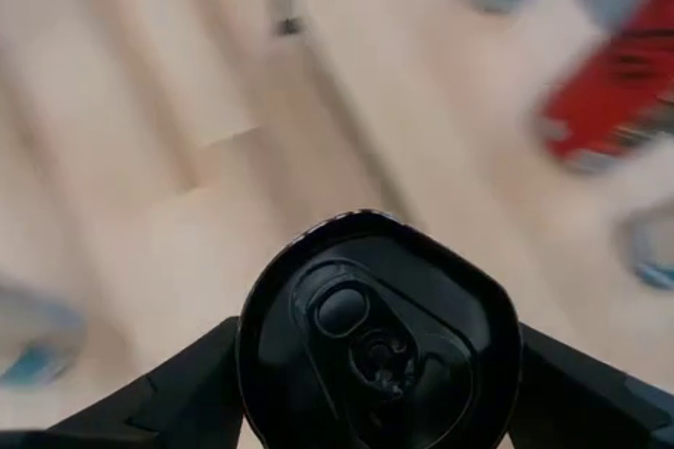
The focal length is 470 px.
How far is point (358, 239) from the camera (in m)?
0.09
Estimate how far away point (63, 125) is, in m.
0.31
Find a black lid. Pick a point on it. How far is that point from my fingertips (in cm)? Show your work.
Where the fingertips would meet: pixel (377, 334), depth ~ 10.9 cm
Black lid: pixel (378, 344), depth ~ 8.8 cm
Forward = object depth - fingertip depth = 8.8 - 10.9 = -2.1 cm
Right of the fingertips ~ -0.2 cm
Down from the fingertips ~ -0.2 cm
Distance = sqrt(forward**2 + right**2 + down**2) = sqrt((-2.1)**2 + (-0.2)**2 + (-0.2)**2) = 2.1 cm
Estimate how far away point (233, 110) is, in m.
0.33
